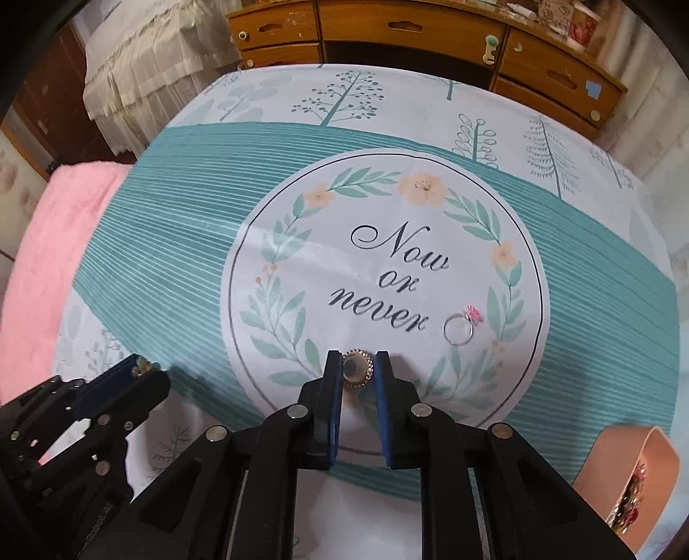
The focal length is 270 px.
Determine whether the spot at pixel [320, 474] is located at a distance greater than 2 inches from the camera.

yes

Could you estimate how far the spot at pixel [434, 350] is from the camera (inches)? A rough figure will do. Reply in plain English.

Looking through the camera, the spot at pixel [434, 350] is about 5 inches away.

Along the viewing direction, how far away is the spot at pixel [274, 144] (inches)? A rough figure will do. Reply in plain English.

The camera sees the spot at pixel [274, 144] at a depth of 7 inches.

